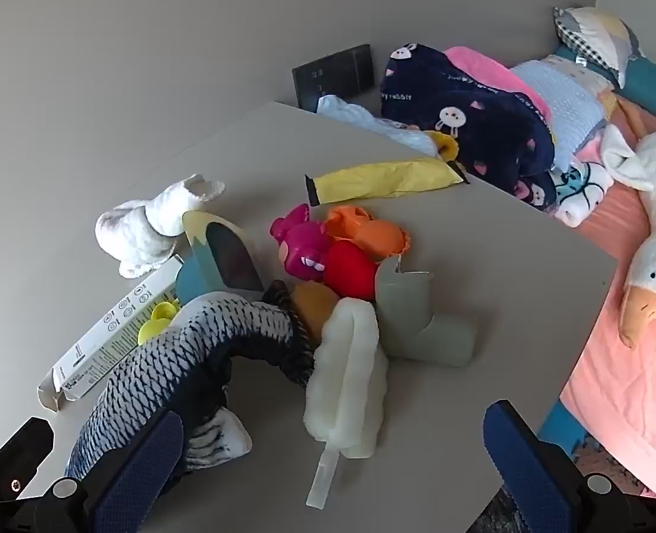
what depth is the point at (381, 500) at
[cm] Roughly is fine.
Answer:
Roughly 17cm.
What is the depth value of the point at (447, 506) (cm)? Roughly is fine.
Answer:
Roughly 16cm.
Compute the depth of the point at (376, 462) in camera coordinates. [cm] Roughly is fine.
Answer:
Roughly 19cm.
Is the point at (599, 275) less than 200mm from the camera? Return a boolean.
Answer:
False
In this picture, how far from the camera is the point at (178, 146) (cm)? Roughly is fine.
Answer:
Roughly 44cm.
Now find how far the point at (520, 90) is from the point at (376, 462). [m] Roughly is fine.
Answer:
Roughly 0.60m.
